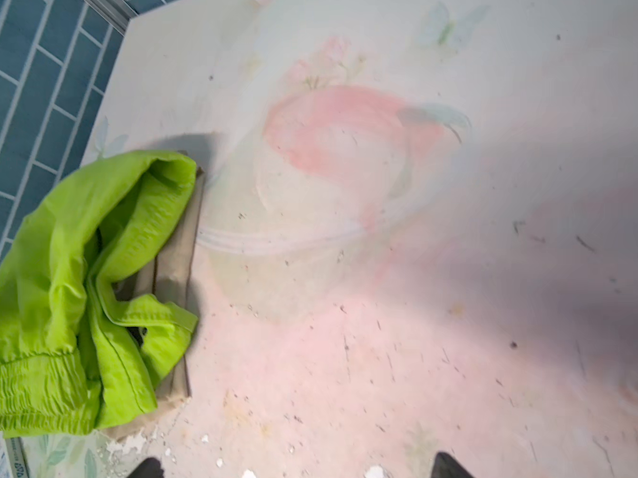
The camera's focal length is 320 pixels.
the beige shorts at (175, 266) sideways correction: 0.111 metres left
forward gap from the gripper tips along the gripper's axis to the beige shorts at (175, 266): 0.234 metres
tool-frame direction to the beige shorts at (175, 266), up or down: down
